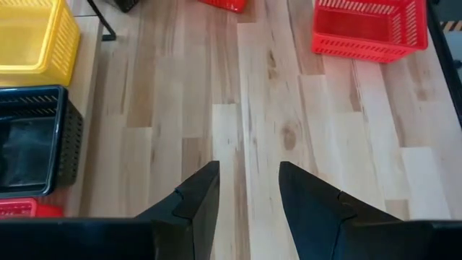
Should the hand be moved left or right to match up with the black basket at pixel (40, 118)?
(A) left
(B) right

(A) left

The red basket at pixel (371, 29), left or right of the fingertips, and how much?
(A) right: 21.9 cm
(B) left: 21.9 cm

(A) right: 21.9 cm

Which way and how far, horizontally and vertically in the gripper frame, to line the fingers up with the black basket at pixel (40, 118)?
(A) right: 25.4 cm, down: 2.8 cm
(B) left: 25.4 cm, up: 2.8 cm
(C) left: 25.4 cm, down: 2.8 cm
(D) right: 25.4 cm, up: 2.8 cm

(C) left: 25.4 cm, down: 2.8 cm

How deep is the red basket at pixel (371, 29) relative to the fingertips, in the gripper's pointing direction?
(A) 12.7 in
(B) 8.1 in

(A) 12.7 in

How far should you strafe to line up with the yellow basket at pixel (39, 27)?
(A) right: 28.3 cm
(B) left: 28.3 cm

(B) left: 28.3 cm

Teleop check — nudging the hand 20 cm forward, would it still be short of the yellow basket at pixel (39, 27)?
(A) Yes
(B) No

(A) Yes

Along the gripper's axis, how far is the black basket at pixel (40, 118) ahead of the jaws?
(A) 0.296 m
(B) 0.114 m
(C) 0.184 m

(C) 0.184 m

